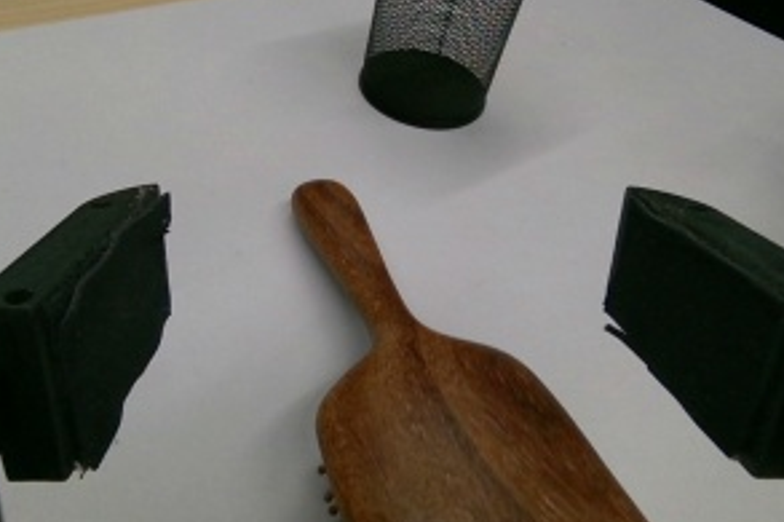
Input: Edge to edge, how wide is the handle near (327,210), in inches?
Output: 0.8
Input: Which is at less depth: the wooden hairbrush near (461,459) or the handle near (327,210)?
Output: wooden hairbrush
Input: Length of the straight line joining the handle near (327,210) and the wooden hairbrush near (461,459), in inches?
Output: 4.9
